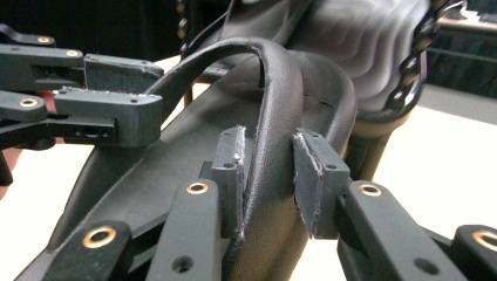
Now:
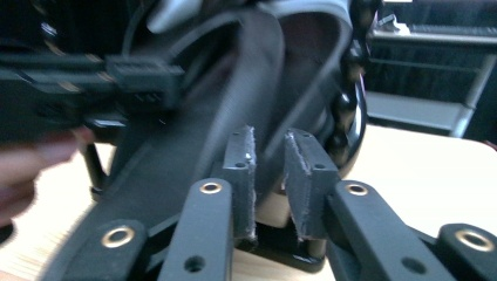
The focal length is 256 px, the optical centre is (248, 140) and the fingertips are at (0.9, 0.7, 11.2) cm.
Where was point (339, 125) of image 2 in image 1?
[402, 84]
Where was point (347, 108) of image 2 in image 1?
[412, 71]
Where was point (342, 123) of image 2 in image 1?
[404, 82]
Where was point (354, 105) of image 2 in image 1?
[418, 70]
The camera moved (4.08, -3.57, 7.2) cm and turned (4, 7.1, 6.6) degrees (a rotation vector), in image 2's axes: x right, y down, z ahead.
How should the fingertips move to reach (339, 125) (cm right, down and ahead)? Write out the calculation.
Same point in image 1: (402, 84)
Lens distortion: small
Without the rotation = (402, 84) rotated by (-4, -7.1, -6.6) degrees = (354, 91)
Parallax in y = 91 - 125 = -34 px
Pixels from centre = 91 - 140 = -49 px
Depth = (focal length × move down - pixels from centre × move ahead) / parallax = (256 × (-3.57) - (-49) × 7.2) / (-34) = (-913.92 - (-352.8)) / (-34) = -561.12 / (-34) = 16.5 cm
Right of the camera = (x - centre x) × depth / focal length = (339 - 248) × 16.5 / 256 = 5.9 cm
Down from the camera = (y - centre y) × depth / focal length = (125 - 140) × 16.5 / 256 = -1.0 cm
Offset = (right, down, depth) - fingertips = (5.9, -1.0, 16.5) - (0.9, 0.7, 11.2) = (5.0, -1.7, 5.3) cm
Would the fingertips close on that exact spot? no
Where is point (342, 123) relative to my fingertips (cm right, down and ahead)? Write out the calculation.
Same point in image 1: (404, 82)
Lens distortion: small
Without the rotation = (404, 82) rotated by (-4, -7.1, -6.6) degrees = (356, 89)
Parallax in y = 89 - 123 = -34 px
Pixels from centre = 89 - 140 = -51 px
Depth = (focal length × move down - pixels from centre × move ahead) / parallax = (256 × (-3.57) - (-51) × 7.2) / (-34) = (-913.92 - (-367.2)) / (-34) = -546.72 / (-34) = 16.1 cm
Right of the camera = (x - centre x) × depth / focal length = (342 - 248) × 16.1 / 256 = 5.9 cm
Down from the camera = (y - centre y) × depth / focal length = (123 - 140) × 16.1 / 256 = -1.1 cm
Offset = (right, down, depth) - fingertips = (5.9, -1.1, 16.1) - (0.9, 0.7, 11.2) = (5.0, -1.8, 4.9) cm
Would the fingertips close on that exact spot? no
